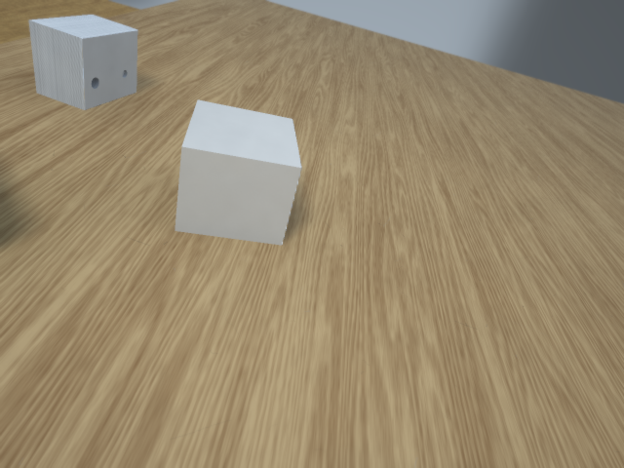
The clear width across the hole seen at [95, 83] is 0.4 inches.
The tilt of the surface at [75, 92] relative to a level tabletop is 90 deg.
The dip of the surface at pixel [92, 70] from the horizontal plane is 90 deg.
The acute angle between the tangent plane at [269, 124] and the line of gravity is 90 deg.
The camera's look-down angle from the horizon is 33 deg.
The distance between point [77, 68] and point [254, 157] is 8.1 inches.
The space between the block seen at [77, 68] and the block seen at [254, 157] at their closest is 4.8 inches.
